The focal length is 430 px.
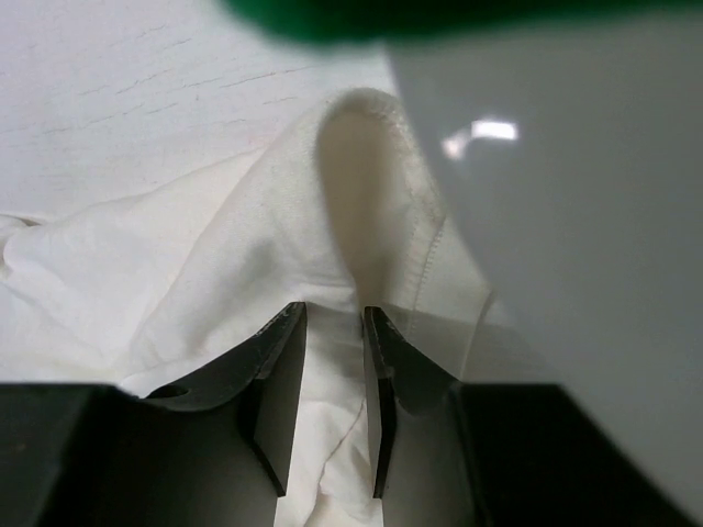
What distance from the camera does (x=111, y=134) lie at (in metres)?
0.22

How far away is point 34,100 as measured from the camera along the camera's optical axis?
0.852ft

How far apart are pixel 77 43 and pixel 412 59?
19.2cm

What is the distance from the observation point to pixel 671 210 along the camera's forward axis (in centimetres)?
10.0

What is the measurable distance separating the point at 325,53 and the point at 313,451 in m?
0.15

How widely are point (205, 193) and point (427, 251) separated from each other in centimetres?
10.1

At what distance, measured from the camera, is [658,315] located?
0.11 meters

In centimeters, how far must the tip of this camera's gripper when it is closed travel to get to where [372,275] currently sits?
2.0

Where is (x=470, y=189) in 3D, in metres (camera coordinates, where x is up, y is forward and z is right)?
(0.024, 0.125, 0.035)

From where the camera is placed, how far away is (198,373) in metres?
0.09

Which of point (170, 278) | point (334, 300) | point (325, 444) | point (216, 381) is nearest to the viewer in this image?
point (216, 381)

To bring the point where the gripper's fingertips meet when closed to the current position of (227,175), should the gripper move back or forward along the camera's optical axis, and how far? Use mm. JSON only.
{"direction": "forward", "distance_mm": 28}

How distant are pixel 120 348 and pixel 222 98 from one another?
16.3 centimetres

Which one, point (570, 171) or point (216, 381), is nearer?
point (216, 381)

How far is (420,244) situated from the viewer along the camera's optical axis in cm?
13.9

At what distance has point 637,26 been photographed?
0.10m

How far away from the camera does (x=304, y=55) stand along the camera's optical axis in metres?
0.14

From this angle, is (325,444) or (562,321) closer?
(562,321)

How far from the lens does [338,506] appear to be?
0.19 meters

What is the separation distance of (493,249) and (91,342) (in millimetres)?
254

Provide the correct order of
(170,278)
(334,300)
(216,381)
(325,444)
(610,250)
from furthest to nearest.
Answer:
(170,278) → (325,444) → (334,300) → (610,250) → (216,381)

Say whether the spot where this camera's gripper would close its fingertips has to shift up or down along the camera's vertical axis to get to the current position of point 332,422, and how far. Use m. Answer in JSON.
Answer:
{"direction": "down", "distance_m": 0.045}

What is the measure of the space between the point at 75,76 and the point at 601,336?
271mm

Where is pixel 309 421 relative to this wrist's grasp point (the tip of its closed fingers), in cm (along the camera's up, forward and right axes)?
(-4.7, 3.2, -1.2)

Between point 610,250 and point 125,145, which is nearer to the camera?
point 610,250

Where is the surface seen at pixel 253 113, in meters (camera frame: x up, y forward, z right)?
(0.060, 0.165, -0.038)

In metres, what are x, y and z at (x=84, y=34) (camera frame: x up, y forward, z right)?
(0.118, 0.213, -0.134)
